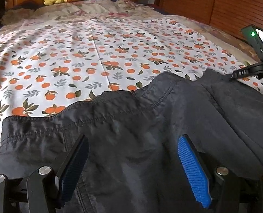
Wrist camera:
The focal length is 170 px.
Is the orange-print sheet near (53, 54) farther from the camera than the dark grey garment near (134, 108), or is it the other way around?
The more distant is the orange-print sheet.
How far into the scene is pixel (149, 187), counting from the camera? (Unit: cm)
Maybe 14.4 cm.
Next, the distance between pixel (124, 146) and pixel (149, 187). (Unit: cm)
It's about 6.1 cm.
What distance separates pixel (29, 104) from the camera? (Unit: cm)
Looks like 27.9 cm.
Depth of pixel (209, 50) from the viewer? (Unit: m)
Estimated at 0.596 m.
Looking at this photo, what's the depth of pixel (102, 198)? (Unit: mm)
Depth: 135 mm.
